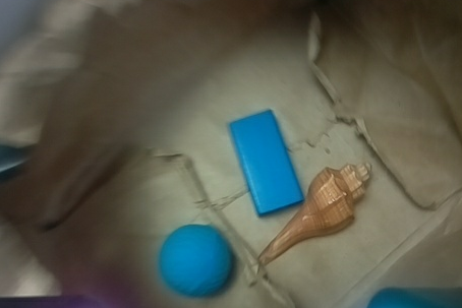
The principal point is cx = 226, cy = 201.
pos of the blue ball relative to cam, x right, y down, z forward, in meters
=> (-0.018, 0.034, 0.189)
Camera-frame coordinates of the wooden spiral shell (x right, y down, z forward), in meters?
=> (0.053, 0.005, 0.192)
